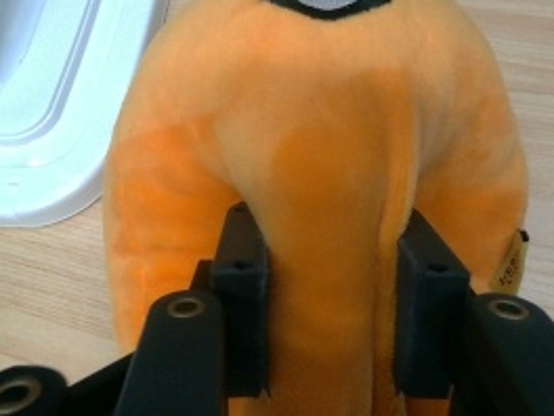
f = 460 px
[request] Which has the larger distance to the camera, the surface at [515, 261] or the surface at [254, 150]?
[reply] surface at [515, 261]
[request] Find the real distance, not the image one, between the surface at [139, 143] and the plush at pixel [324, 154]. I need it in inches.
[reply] 1.6
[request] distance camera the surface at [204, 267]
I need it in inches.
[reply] 3.5
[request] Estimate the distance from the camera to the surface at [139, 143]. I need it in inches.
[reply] 3.9
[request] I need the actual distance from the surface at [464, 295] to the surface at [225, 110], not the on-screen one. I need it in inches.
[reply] 2.2
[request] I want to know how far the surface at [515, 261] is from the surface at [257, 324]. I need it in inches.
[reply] 3.8
